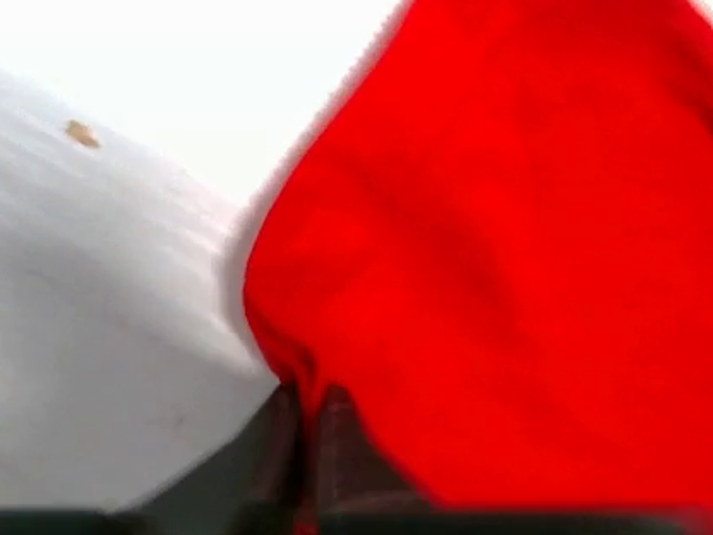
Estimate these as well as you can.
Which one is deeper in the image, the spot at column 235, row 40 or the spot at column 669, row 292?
I think the spot at column 669, row 292.

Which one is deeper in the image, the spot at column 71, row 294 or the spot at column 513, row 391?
I think the spot at column 513, row 391.

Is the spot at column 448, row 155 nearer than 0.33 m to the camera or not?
Yes

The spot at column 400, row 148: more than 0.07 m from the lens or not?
Yes

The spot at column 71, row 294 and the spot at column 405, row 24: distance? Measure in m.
It's about 0.086 m.

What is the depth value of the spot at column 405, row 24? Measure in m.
Its depth is about 0.138 m.

